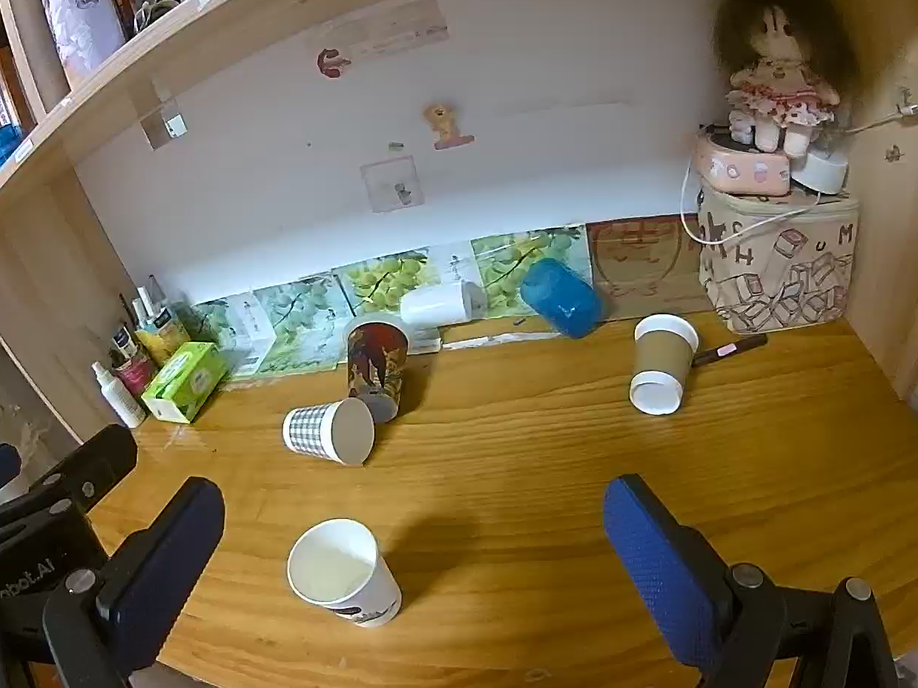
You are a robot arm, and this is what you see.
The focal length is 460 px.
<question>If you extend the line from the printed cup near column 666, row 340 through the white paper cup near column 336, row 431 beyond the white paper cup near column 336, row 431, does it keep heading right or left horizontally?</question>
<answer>left</answer>
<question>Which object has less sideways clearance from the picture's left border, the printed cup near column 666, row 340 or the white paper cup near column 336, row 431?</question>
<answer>the white paper cup</answer>
